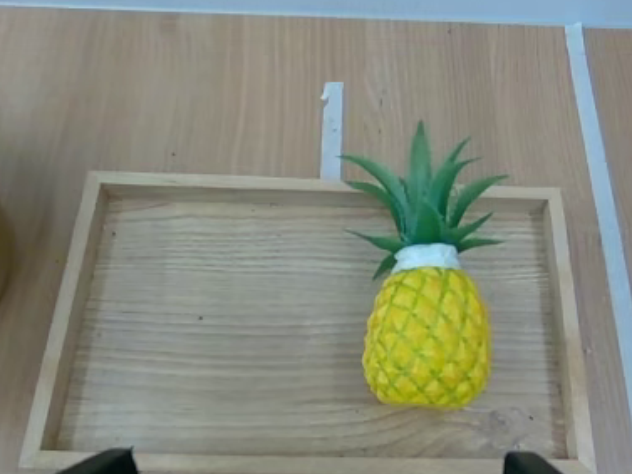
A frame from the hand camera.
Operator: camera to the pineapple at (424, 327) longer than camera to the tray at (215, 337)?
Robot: no
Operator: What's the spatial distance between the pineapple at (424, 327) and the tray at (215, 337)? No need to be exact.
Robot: 118 mm
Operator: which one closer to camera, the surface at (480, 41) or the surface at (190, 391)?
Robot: the surface at (190, 391)
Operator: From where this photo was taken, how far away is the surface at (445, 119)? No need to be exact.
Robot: 414 mm
